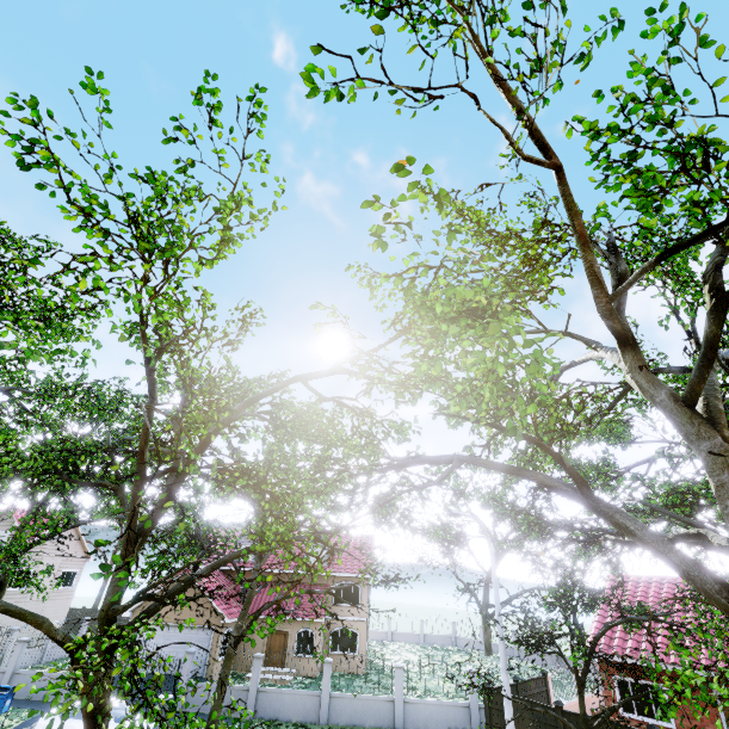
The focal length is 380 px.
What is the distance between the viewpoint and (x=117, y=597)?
4.43m

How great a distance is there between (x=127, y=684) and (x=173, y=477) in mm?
4726

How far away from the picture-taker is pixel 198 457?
17.8 feet

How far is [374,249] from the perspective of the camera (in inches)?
149

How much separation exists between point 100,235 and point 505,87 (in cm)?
697

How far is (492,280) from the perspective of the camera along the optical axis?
10.1m

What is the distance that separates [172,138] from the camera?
5952mm

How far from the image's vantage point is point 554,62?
5.26 metres

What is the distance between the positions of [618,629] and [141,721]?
2137 centimetres

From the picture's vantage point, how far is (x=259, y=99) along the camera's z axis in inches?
237

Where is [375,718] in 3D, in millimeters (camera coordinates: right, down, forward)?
(524, 17367, 18919)

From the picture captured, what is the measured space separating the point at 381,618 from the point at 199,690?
189ft

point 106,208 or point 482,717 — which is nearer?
point 106,208

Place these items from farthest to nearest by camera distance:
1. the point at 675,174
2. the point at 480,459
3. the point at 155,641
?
the point at 155,641, the point at 480,459, the point at 675,174

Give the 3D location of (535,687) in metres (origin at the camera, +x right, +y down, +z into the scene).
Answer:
(8.12, 15.40, 18.43)

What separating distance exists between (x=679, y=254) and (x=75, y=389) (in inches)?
908

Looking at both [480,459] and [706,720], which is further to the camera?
[706,720]

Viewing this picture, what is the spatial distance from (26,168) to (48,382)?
56.0ft

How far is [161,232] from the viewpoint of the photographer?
692 cm

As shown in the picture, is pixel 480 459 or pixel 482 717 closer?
pixel 480 459

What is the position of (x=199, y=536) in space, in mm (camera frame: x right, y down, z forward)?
(-5011, 5225, 11637)

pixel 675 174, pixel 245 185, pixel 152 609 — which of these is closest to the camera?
pixel 675 174

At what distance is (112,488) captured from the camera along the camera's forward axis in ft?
34.5
